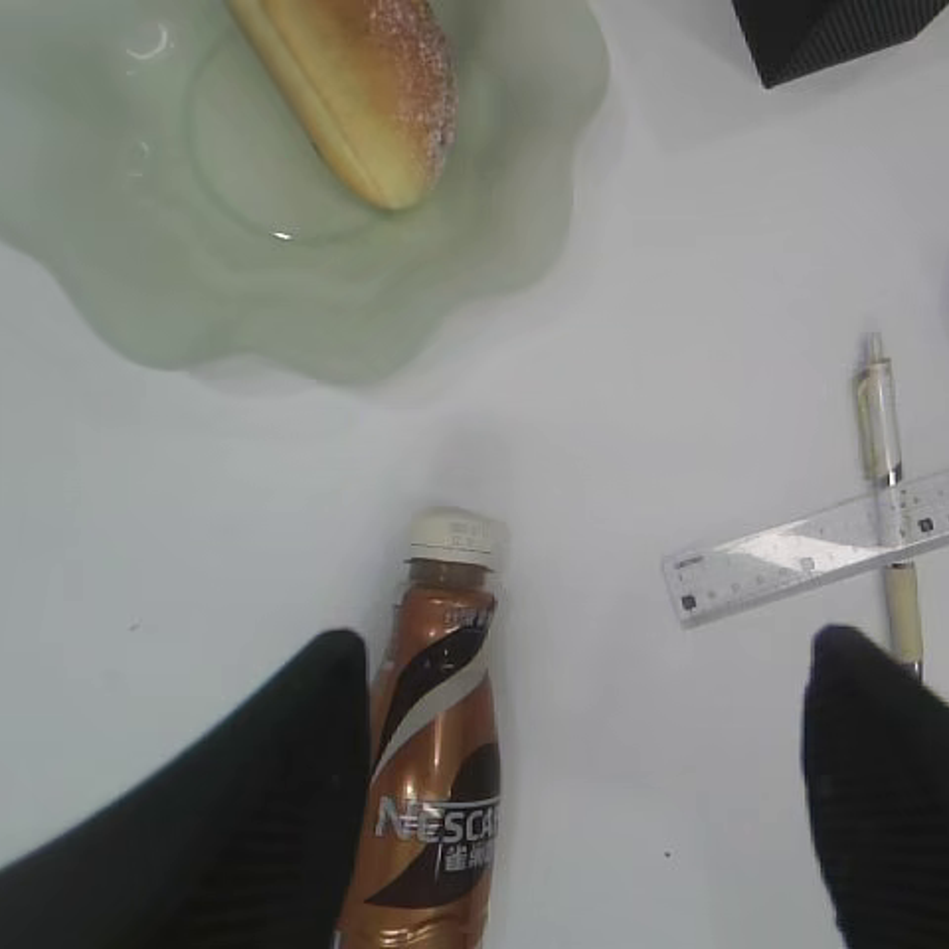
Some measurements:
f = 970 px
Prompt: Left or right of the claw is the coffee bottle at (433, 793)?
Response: left

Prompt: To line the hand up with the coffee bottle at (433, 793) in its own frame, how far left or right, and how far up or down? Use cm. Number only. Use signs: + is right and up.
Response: [-4.9, -15.1]

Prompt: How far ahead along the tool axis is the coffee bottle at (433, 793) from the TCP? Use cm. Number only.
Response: 15.7

